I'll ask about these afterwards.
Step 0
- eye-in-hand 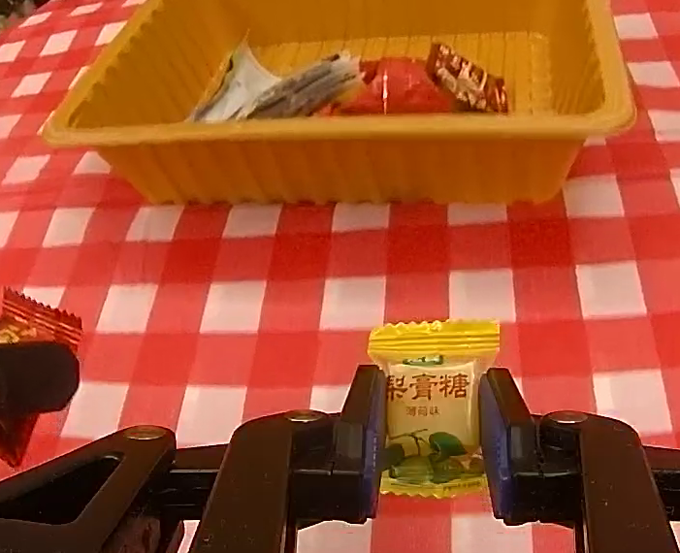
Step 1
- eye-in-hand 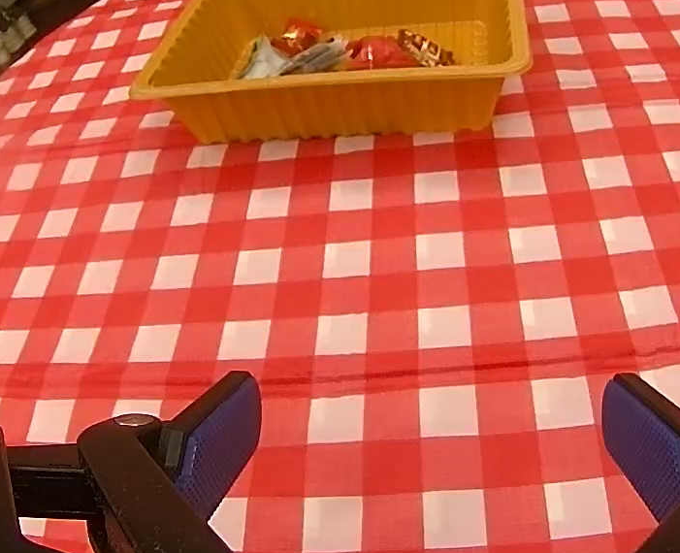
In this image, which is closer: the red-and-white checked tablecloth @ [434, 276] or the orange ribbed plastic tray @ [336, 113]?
red-and-white checked tablecloth
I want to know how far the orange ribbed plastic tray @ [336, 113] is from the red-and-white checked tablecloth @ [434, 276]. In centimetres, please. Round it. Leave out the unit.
15
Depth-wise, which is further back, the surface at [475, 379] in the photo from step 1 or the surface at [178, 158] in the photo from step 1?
surface at [178, 158] in the photo from step 1
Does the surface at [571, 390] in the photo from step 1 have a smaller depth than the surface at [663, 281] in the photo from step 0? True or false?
false
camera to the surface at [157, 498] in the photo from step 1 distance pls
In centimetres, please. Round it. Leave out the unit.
8
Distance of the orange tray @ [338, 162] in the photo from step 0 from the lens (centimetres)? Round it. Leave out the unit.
32
